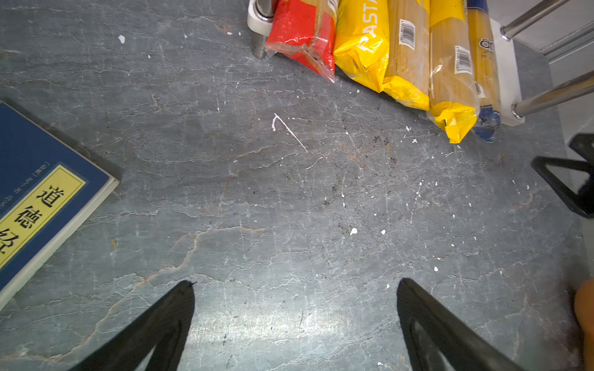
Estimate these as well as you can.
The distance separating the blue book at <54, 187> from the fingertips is 25.2 cm.
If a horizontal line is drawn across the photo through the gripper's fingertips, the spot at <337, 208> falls above it.
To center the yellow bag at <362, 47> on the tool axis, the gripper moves 7.2 cm to the right and 10.3 cm up.
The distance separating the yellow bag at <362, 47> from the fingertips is 22.8 cm.
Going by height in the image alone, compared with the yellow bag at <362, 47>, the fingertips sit lower.
